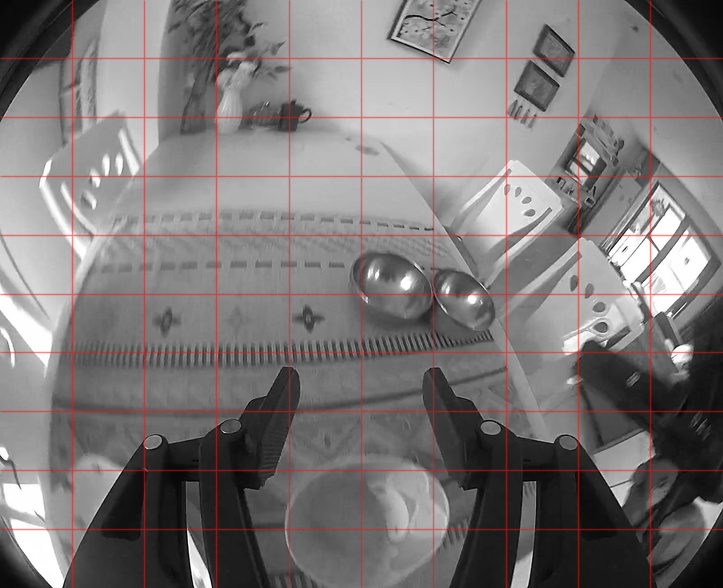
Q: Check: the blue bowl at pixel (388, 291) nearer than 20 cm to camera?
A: no
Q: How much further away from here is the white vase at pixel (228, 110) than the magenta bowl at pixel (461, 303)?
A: ~19.6 cm
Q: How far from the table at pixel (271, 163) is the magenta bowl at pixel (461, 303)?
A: ~53.1 cm
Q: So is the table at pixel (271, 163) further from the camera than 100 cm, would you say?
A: no
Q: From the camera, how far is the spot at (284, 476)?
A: ~22.9 cm
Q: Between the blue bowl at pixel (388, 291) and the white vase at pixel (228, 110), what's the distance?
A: ~72.1 cm
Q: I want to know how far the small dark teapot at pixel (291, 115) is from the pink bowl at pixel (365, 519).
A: ~97.0 cm
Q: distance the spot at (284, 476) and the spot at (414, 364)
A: ~21.4 cm
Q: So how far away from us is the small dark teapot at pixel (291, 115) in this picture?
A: ~71.1 cm
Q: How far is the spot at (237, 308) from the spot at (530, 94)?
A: ~133.1 cm
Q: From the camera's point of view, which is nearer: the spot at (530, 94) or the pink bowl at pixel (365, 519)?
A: the pink bowl at pixel (365, 519)
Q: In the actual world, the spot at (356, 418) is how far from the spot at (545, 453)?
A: ~24.7 cm
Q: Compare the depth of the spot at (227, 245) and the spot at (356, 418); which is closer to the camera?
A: the spot at (356, 418)
